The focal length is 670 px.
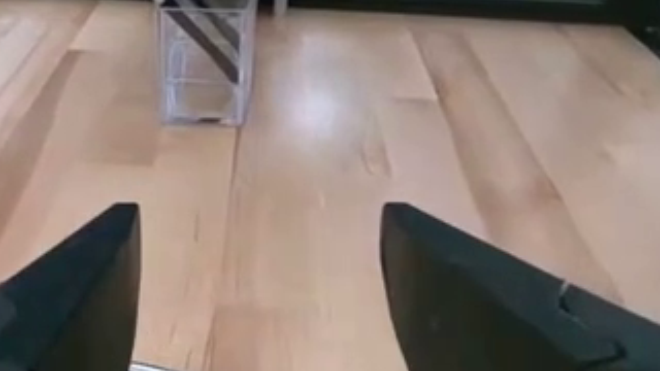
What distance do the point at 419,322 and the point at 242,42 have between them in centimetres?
33.9

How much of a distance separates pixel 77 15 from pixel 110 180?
250mm

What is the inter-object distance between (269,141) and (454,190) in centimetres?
11.2

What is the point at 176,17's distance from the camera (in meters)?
0.379

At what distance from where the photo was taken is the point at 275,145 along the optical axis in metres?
0.412

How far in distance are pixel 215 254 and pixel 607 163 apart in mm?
252

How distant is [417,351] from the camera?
9.8 centimetres

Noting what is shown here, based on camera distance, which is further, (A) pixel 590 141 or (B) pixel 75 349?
(A) pixel 590 141

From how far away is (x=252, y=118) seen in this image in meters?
0.434

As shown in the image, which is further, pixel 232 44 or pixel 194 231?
pixel 232 44

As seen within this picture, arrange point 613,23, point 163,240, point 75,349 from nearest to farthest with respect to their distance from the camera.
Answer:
point 75,349, point 163,240, point 613,23

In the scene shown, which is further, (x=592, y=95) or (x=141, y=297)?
(x=592, y=95)

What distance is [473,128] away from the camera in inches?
17.99

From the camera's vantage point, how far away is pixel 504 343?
77 millimetres

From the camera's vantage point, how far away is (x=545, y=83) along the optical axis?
0.525 m

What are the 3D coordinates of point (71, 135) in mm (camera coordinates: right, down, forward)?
(-161, -31, 394)

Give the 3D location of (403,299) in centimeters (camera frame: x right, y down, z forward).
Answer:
(1.0, 1.6, 10.1)

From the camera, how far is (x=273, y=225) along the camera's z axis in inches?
13.78

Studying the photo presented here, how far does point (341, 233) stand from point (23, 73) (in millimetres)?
266

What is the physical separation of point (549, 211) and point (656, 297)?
2.66 inches

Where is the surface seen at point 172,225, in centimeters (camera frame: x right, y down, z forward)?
(-8.1, 2.1, 33.8)

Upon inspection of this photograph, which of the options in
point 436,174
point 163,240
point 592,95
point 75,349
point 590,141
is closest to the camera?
point 75,349

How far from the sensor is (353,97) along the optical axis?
474 mm
